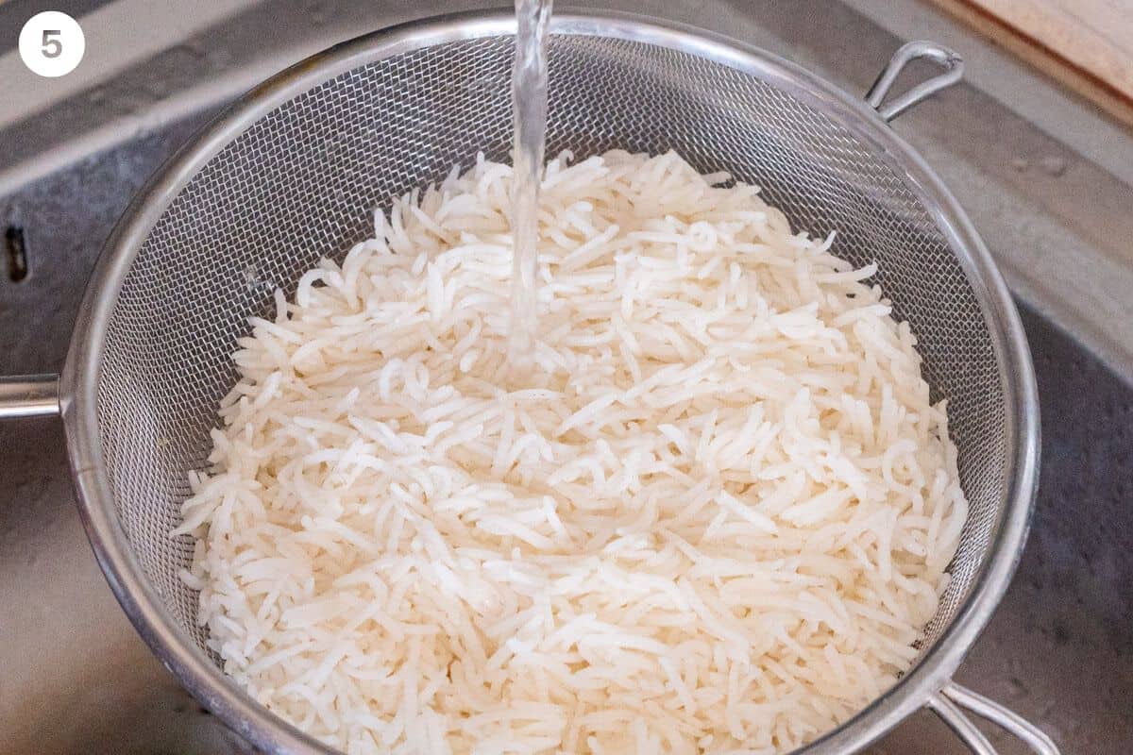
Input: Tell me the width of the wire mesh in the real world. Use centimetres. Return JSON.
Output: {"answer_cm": 18.0}
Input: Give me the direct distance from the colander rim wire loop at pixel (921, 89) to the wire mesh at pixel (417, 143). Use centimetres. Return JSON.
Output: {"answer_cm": 11.6}
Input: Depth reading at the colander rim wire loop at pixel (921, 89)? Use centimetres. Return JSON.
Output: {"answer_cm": 39.4}
